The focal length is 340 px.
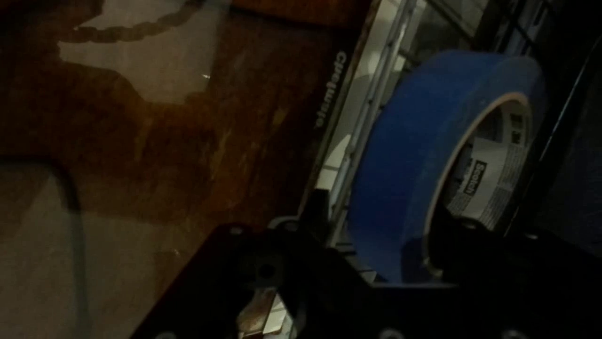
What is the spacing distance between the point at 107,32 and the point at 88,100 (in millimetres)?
26

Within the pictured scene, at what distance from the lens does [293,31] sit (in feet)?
0.57

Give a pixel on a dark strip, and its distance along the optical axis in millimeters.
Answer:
(327,105), 162 millimeters

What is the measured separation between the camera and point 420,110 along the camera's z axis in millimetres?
126

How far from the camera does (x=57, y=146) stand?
0.13m

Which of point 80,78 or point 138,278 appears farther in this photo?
point 138,278

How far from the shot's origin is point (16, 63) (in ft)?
0.38

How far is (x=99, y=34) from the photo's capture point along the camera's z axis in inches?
5.00

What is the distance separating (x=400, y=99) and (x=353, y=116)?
2.6 centimetres

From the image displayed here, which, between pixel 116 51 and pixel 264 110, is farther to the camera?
pixel 264 110

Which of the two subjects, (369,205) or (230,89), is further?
(230,89)

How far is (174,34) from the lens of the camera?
0.466 ft

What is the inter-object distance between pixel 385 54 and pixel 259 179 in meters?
0.09

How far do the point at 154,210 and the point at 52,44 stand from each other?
0.08 metres

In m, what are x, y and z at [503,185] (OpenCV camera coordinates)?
(0.118, 0.009, 0.203)

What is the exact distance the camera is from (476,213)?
0.682ft

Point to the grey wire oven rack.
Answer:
(360, 134)

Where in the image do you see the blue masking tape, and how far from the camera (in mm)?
(400, 160), 126 mm

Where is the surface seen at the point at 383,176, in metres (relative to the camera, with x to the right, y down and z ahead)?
(0.030, 0.002, 0.130)

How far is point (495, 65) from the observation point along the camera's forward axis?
12.8 centimetres
